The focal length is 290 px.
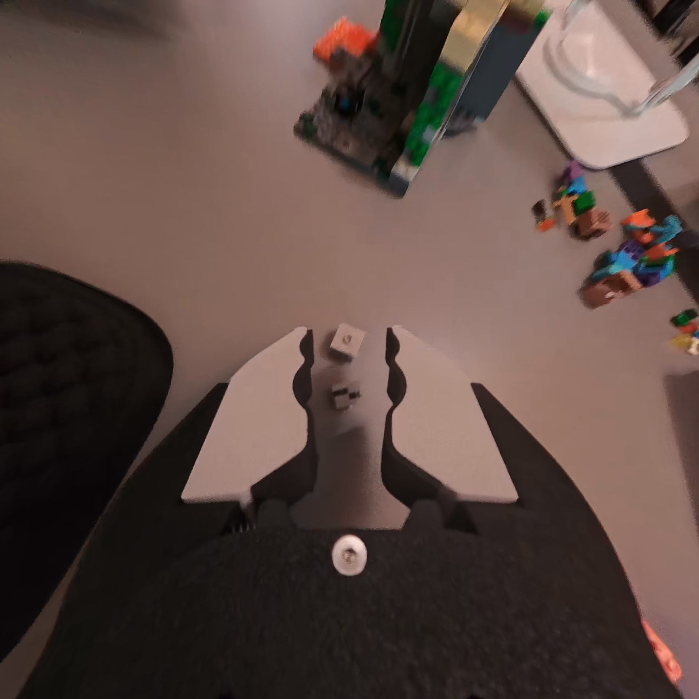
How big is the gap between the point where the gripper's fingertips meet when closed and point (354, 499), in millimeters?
94

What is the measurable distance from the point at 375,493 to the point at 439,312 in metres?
0.123

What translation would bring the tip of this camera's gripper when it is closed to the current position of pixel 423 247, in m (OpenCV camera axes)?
(0.054, -0.066, 0.070)

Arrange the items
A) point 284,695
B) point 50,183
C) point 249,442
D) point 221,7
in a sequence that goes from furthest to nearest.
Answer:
point 221,7, point 50,183, point 249,442, point 284,695

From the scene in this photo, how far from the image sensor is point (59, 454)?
12.9 centimetres

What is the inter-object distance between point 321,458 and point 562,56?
0.429 meters

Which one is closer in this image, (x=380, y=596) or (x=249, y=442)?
(x=380, y=596)

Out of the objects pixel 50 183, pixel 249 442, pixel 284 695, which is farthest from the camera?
pixel 50 183

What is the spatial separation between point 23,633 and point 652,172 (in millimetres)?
537

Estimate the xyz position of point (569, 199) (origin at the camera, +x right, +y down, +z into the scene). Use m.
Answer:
(0.179, -0.122, 0.238)

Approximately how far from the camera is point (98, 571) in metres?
0.051

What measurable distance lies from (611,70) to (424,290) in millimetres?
326

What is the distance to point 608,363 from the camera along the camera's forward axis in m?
0.215

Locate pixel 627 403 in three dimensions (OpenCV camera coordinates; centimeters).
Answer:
(19.8, 3.8, 20.9)

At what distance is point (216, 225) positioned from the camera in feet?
0.626

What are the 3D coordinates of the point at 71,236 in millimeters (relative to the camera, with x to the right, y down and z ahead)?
(-164, -67, 173)

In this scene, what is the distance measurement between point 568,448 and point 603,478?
2.9 cm

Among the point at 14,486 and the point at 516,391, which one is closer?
the point at 14,486

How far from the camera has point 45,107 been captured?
7.52 inches

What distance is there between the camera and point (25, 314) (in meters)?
0.141

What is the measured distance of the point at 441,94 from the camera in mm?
167

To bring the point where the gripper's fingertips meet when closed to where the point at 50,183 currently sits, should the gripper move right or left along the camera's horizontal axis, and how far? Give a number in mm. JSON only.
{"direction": "left", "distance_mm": 183}

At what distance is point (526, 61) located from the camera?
283 millimetres

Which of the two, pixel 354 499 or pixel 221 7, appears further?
pixel 221 7

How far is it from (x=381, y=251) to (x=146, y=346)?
0.155m

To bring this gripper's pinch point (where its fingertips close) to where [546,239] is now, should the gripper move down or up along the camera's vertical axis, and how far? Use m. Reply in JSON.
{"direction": "up", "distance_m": 0.080}

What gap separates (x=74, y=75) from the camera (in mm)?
200
